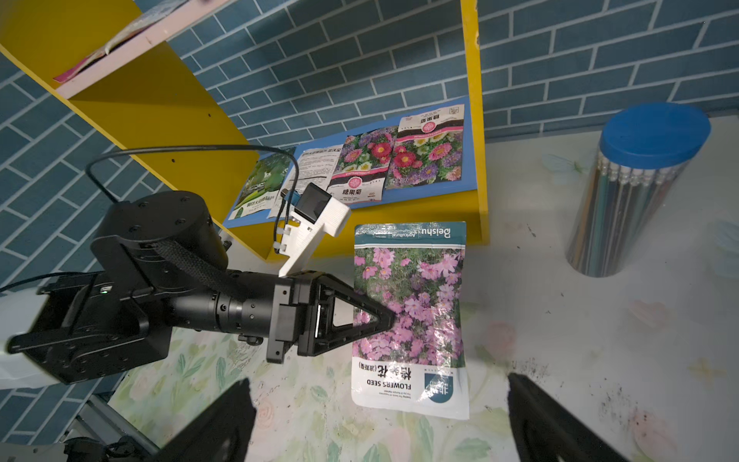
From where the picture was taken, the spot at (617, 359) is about 0.311 metres away.
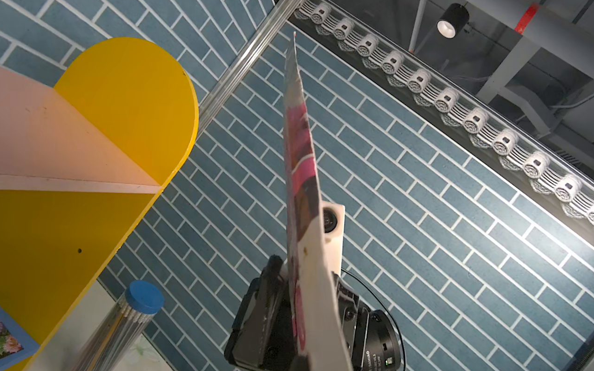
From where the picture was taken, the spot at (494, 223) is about 0.688 metres away.
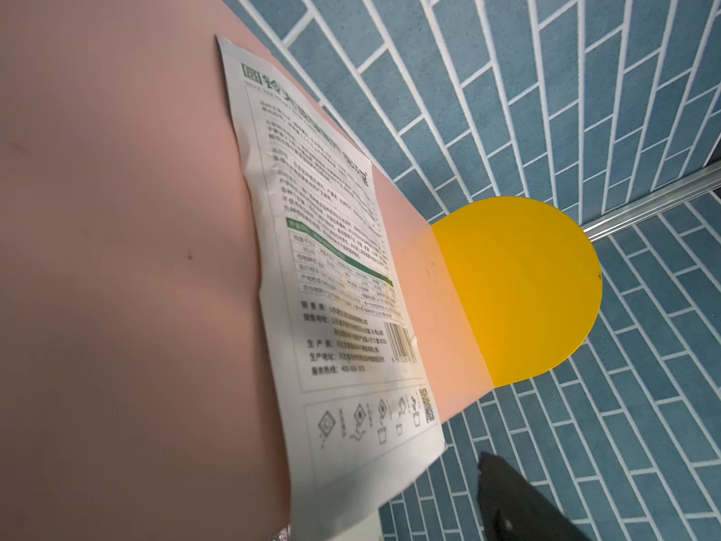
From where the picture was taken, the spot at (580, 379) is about 0.604 metres away.
